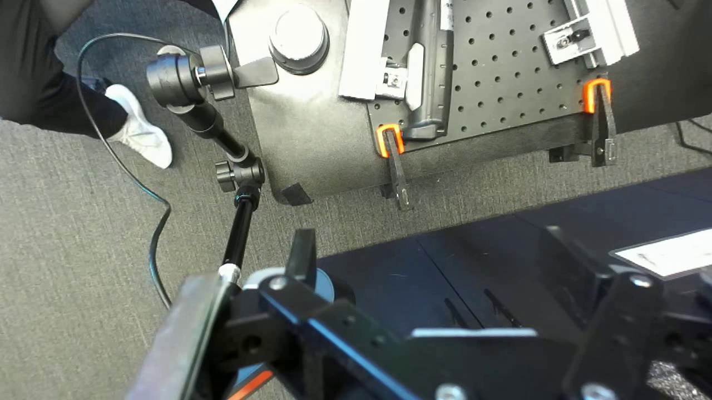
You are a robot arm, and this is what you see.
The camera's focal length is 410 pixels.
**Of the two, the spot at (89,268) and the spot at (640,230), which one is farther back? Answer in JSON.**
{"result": "spot at (89,268)"}

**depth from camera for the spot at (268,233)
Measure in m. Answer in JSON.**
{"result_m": 1.32}

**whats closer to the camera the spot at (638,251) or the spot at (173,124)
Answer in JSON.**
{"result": "spot at (638,251)"}

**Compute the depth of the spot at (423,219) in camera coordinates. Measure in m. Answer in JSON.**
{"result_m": 1.34}

